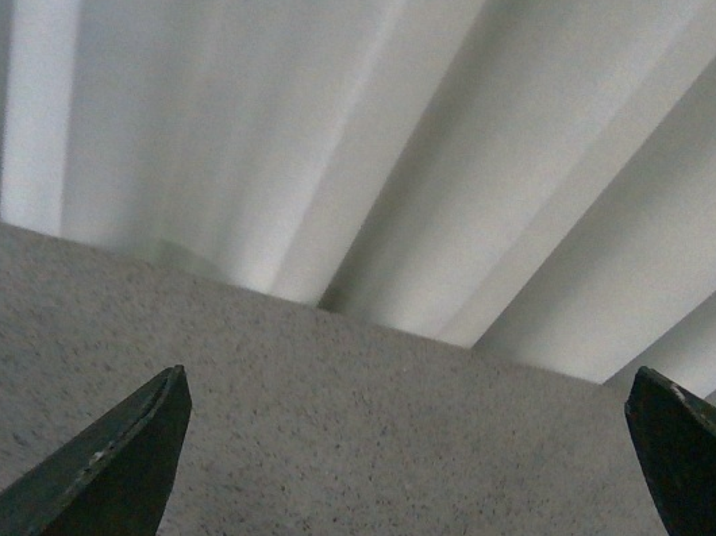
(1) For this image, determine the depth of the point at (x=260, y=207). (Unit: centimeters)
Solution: Looks like 39.4 centimeters.
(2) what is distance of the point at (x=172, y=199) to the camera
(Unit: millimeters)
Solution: About 408 millimeters from the camera.
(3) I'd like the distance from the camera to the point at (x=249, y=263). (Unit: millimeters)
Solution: It's roughly 417 millimeters from the lens.
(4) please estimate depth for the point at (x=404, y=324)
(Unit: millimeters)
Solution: Close to 469 millimeters.
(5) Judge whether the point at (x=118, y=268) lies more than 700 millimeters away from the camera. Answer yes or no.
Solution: No
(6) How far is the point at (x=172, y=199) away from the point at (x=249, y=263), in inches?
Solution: That's roughly 3.0 inches.
